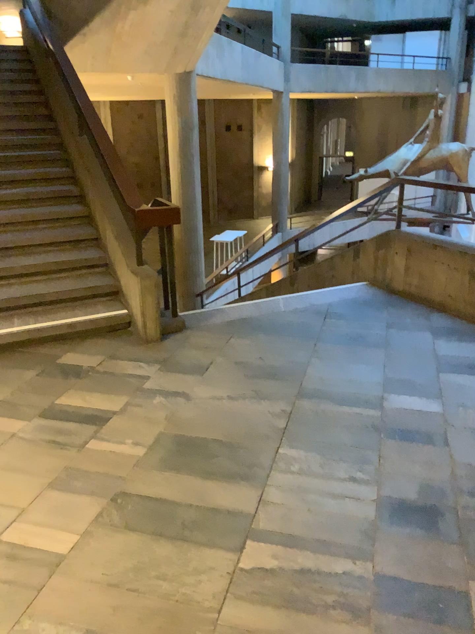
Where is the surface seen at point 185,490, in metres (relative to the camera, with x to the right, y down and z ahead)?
(-0.21, 0.75, 2.19)

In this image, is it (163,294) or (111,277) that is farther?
(111,277)

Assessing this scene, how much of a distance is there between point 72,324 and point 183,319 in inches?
32.0

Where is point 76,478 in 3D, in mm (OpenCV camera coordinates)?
(-694, 729, 2283)

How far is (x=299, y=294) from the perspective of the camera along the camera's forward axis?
4598 mm

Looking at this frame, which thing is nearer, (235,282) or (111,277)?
(111,277)

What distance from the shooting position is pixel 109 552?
1878 millimetres

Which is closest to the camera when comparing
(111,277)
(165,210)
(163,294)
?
(165,210)

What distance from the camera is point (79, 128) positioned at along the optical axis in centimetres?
459

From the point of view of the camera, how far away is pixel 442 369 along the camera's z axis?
3146 millimetres

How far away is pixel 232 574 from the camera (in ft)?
5.84

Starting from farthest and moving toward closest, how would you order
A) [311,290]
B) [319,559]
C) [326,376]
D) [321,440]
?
[311,290], [326,376], [321,440], [319,559]

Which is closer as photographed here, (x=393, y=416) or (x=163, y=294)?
(x=393, y=416)

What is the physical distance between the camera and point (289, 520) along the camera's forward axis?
2008 mm

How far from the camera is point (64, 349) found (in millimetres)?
3584

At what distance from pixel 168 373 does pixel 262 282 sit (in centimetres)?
200

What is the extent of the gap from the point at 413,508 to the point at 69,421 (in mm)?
1711

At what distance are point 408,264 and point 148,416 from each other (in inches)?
105

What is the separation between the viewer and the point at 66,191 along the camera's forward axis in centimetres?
485

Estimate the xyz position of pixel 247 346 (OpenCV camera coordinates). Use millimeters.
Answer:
(74, 249, 3570)

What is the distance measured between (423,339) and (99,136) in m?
3.02

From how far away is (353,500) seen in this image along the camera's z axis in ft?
6.89

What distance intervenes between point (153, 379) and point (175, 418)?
48cm
